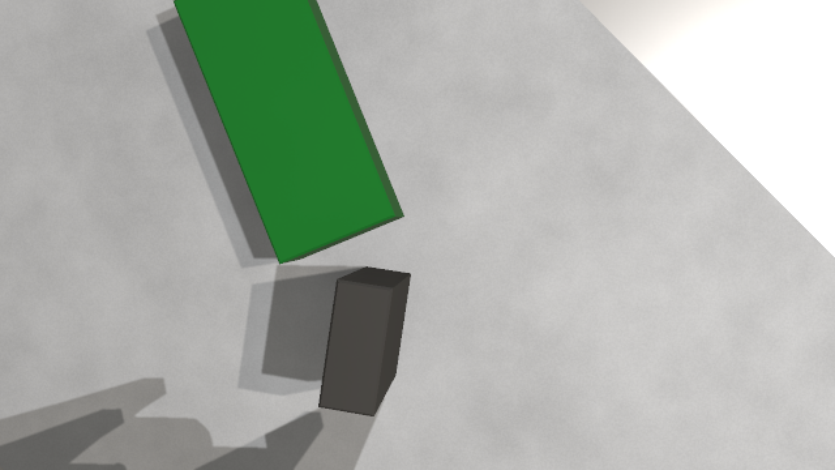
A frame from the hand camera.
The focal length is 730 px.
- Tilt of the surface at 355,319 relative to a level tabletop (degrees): 0°
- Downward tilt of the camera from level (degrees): 85°
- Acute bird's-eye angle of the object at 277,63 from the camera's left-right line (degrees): 68°
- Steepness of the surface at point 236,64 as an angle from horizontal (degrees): 0°
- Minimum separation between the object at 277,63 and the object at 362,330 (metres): 0.012 m
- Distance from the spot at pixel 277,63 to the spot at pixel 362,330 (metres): 0.099 m
